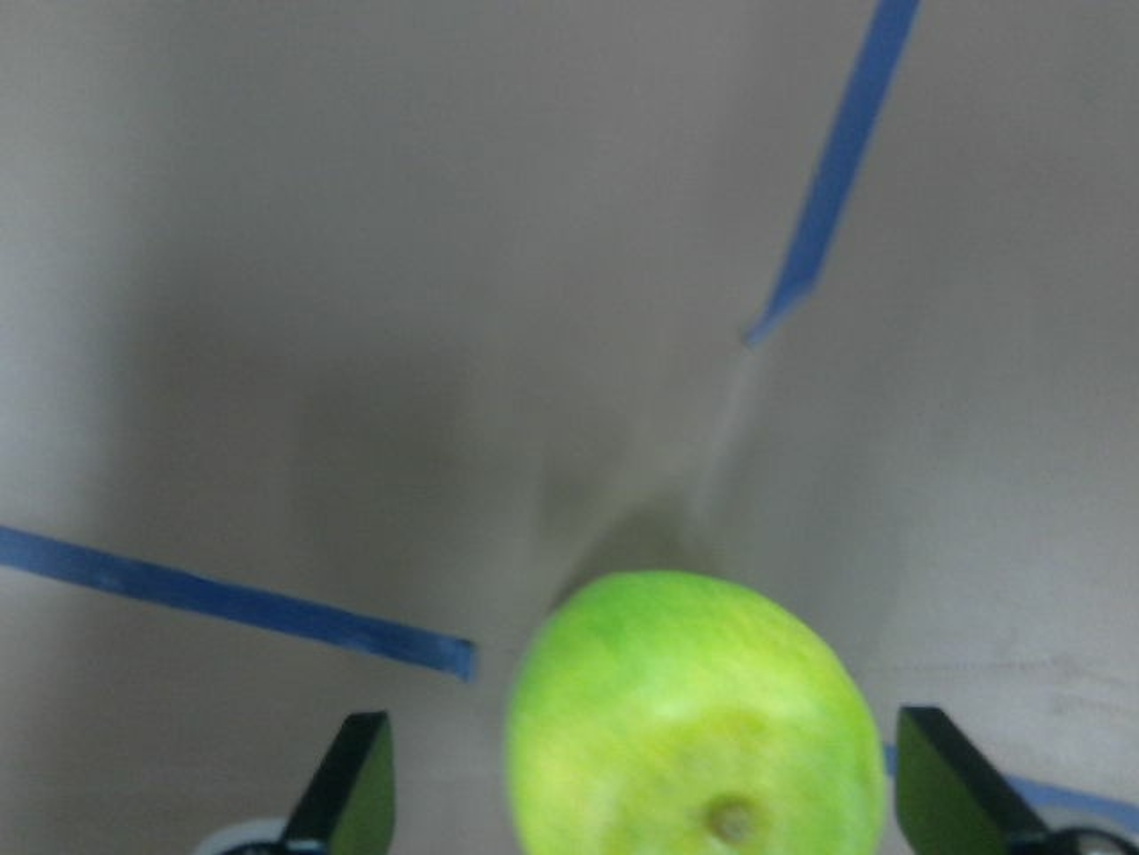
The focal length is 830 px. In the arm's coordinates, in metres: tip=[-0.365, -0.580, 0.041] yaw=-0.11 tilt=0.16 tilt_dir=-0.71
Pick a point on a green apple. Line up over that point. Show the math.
Green apple: at (693, 715)
Going straight down, the gripper lands at: (638, 727)
Error right in the image: about 0.011 m
Error up in the image: about 0.003 m
Image right, in the arm's axes = (cos(yaw), sin(yaw)) = (cos(-0.11), sin(-0.11)) = (0.994, -0.110)
Image up, in the arm's axes = (-sin(yaw), cos(yaw)) = (0.110, 0.994)
Move = error right * image right + error up * image up = 0.011 * (0.994, -0.110) + 0.003 * (0.110, 0.994) = (0.011, 0.002) m
Goal = tip + move = (-0.365, -0.580) + (0.011, 0.002) = (-0.354, -0.578) m
Distance to move = sqrt(0.011^2 + 0.002^2) = 0.011 m
Lined up before moving (within 0.02 m)? 0.011 < 0.02, so yes
